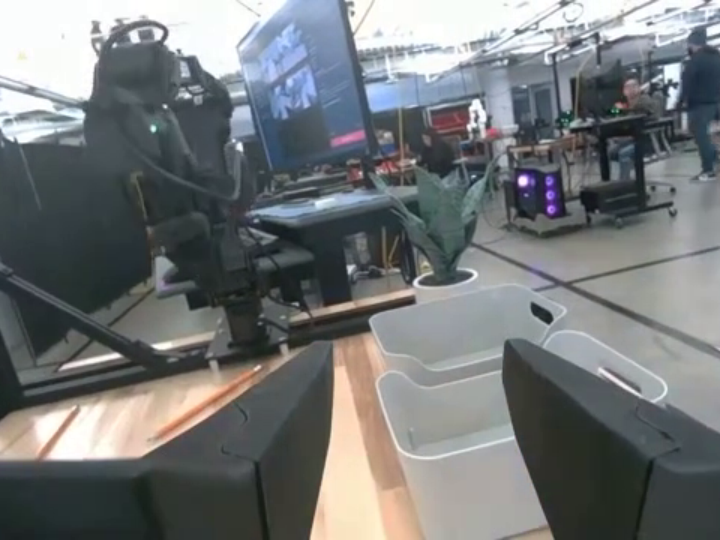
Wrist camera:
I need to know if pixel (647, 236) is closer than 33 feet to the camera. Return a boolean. True
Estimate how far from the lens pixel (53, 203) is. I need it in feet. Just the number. 12.5
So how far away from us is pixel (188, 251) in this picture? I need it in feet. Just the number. 1.8
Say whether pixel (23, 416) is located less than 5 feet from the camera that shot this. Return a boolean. True
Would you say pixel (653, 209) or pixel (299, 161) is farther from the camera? pixel (653, 209)
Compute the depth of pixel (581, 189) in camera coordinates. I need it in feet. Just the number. 15.4
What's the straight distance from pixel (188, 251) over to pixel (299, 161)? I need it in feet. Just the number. 3.0
